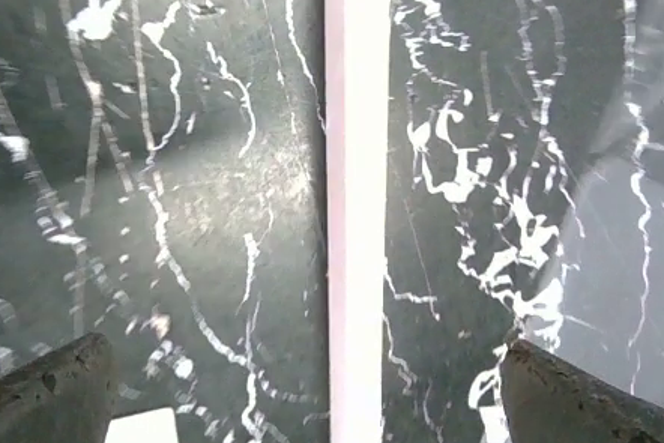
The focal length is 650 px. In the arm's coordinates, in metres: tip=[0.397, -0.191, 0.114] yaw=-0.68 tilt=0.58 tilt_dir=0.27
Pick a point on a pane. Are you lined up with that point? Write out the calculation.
Pane: pixel (645, 54)
Where the gripper would land: (208, 212)
Offset right in the image: about 0.192 m
Offset up in the image: about 0.051 m
Image right, in the arm's axes = (cos(yaw), sin(yaw)) = (cos(-0.68), sin(-0.68)) = (0.778, -0.629)
Image up, in the arm's axes = (-sin(yaw), cos(yaw)) = (0.629, 0.778)
Move = offset right * image right + offset up * image up = 0.192 * (0.778, -0.629) + 0.051 * (0.629, 0.778) = (0.181, -0.081) m
Goal = tip + move = (0.397, -0.191) + (0.181, -0.081) = (0.578, -0.272) m
Distance to move = sqrt(0.181^2 + (-0.081)^2) = 0.198 m
Lined up (within 0.02 m)? 0.198 >= 0.02, so no
